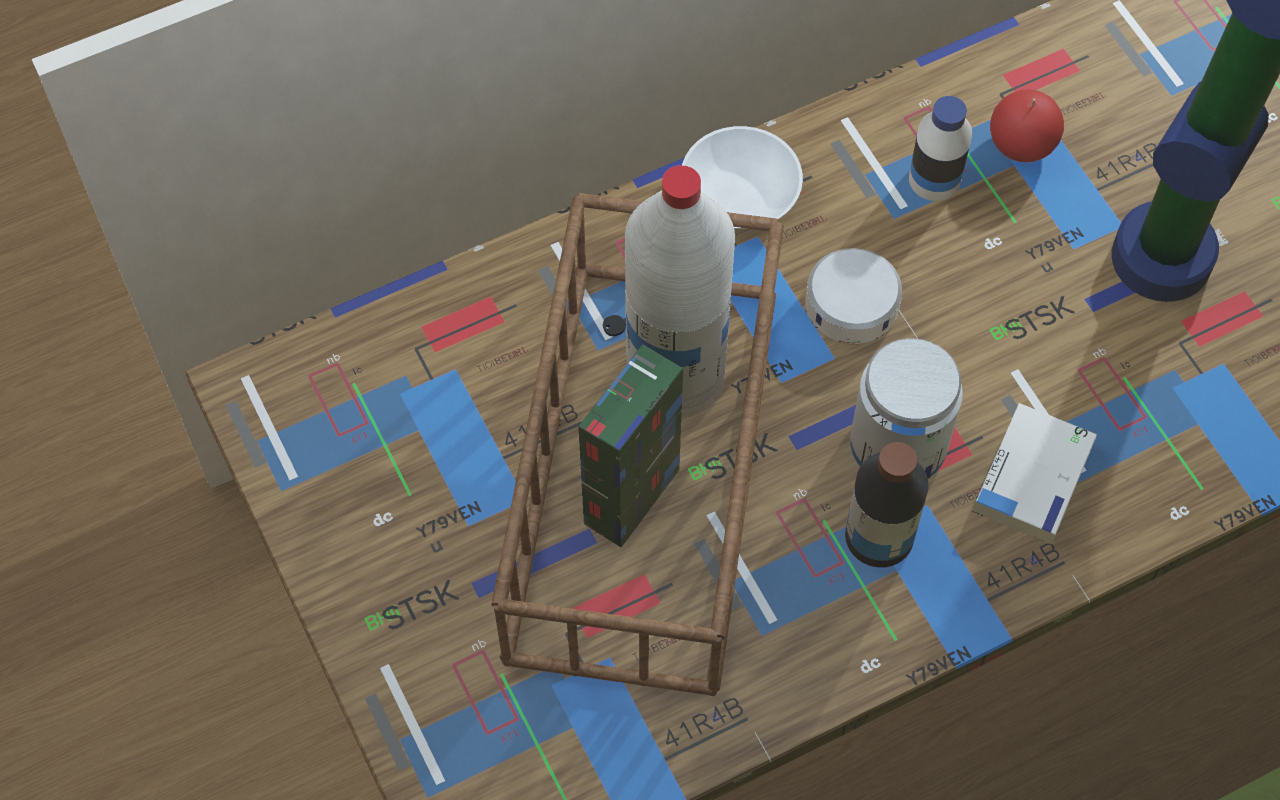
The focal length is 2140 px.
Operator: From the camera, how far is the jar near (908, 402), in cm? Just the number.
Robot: 176
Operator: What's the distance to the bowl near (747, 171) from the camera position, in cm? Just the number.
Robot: 201
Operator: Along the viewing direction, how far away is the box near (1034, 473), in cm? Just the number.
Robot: 184
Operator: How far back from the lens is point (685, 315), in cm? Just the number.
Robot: 173
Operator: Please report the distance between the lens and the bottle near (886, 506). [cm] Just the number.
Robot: 173
